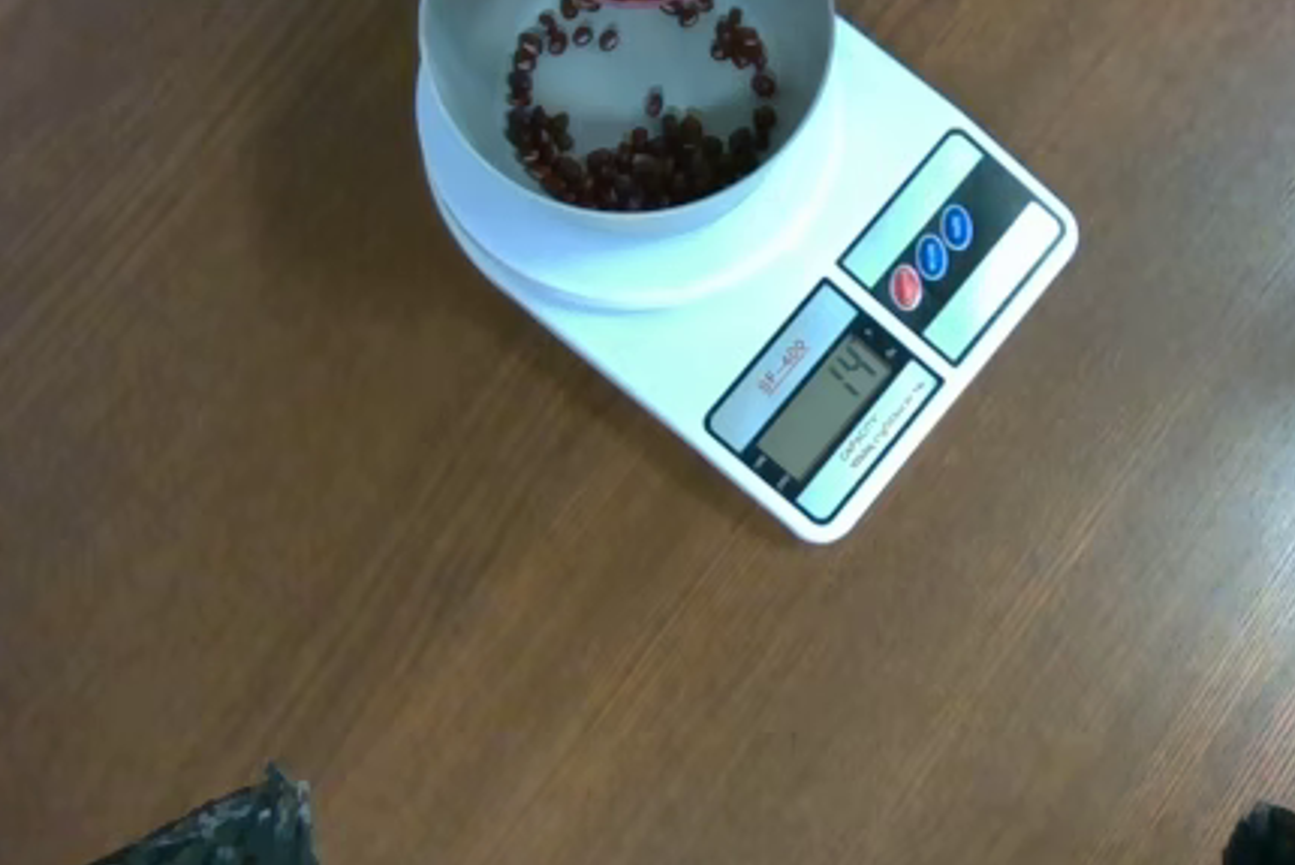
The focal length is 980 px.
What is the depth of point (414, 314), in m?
0.356
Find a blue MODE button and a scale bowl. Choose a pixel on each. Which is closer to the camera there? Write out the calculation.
Blue MODE button: at (956, 227), depth ≈ 34.7 cm
Scale bowl: at (468, 31), depth ≈ 30.1 cm
Comparison: 30.1 < 34.7
Closer to the camera: scale bowl
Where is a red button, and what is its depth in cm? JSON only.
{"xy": [904, 287], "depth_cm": 34.4}
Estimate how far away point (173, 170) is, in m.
0.360
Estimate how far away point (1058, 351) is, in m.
0.363
